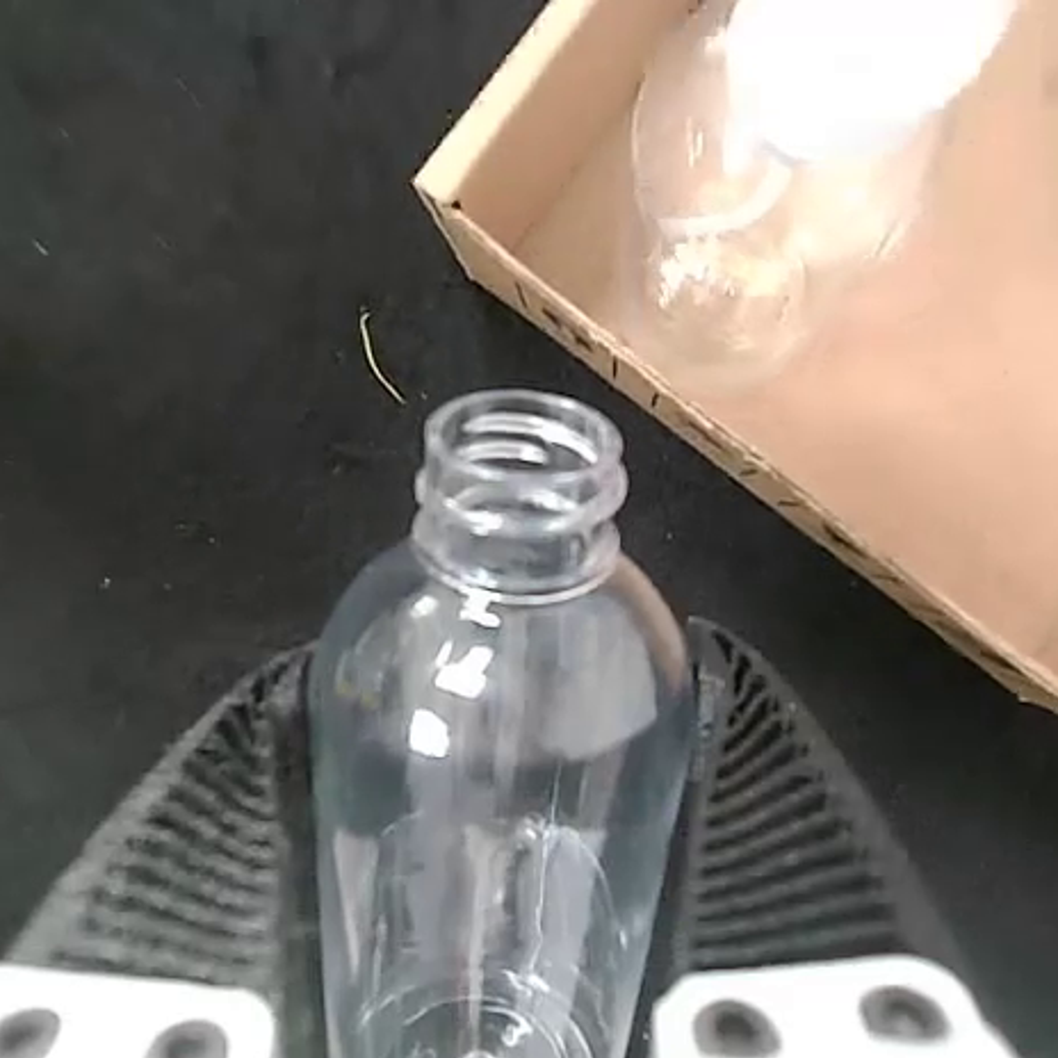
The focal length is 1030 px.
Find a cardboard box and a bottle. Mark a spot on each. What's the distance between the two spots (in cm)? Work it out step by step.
Cardboard box: pixel (1022, 434), depth ~ 21.2 cm
Bottle: pixel (500, 689), depth ~ 10.7 cm
Gap in the image plane ~ 11.0 cm
Depth gap = 21.2 - 10.7 = 10.5 cm
Distance = sqrt(gap in the image plane**2 + depth gap**2) = sqrt(11.0**2 + 10.5**2) = 15.2 cm
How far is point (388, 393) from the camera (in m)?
0.223
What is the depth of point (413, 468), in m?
0.222
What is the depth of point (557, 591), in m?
0.108
